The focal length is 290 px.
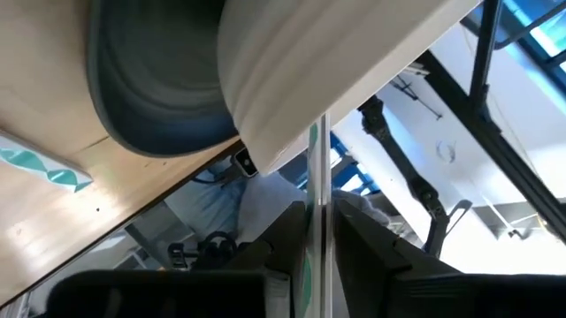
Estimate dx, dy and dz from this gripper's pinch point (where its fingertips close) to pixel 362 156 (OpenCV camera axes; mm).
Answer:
(975, -88, 3581)

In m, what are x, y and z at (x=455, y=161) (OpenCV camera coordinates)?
(2.101, -0.011, 3.510)

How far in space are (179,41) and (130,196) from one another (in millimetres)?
228

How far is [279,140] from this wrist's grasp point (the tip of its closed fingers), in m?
0.032

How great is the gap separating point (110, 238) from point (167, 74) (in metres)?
0.351

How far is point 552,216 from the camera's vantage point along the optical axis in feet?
1.926

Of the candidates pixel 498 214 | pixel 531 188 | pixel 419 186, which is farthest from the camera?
pixel 498 214

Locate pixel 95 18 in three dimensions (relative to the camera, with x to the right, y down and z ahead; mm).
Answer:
(-66, -49, 97)

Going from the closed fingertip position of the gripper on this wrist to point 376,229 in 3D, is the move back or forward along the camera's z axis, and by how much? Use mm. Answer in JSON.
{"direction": "back", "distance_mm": 34}

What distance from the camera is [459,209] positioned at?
10.954ft

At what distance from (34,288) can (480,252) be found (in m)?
4.233

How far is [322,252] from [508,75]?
3621 mm

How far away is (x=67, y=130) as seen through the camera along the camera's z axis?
144mm

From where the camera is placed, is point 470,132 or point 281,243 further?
point 470,132

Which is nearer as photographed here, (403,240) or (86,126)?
(403,240)

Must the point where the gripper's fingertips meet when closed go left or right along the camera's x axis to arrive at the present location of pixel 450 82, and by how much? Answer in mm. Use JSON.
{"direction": "right", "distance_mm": 334}

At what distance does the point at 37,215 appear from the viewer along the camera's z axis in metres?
0.199

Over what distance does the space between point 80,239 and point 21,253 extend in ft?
0.281

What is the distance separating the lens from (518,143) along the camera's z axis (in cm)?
307.8

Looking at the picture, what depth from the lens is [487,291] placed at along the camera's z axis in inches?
1.36

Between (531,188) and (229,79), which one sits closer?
(229,79)

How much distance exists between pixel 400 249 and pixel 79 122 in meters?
0.159

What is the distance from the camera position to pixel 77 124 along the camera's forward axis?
146 mm

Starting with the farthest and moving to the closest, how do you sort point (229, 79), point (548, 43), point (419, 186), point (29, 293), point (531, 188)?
point (548, 43) > point (419, 186) > point (531, 188) > point (29, 293) > point (229, 79)

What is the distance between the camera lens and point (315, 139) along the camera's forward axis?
10.6cm

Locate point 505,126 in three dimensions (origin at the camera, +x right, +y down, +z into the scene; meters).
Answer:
(2.383, -0.384, 3.072)

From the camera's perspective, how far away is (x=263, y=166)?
4.42 inches
